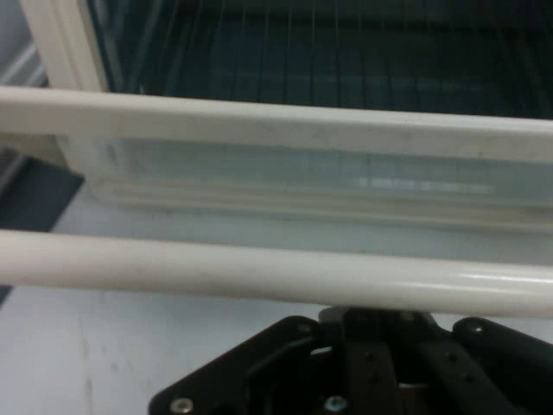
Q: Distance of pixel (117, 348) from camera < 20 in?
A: Yes.
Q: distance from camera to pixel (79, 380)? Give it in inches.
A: About 13.9 in.
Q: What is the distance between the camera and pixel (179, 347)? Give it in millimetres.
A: About 356 mm.
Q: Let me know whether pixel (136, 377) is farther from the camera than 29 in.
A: No.
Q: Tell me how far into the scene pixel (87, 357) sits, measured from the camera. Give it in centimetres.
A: About 36.2 cm.
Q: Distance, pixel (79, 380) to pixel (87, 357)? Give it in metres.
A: About 0.016 m.
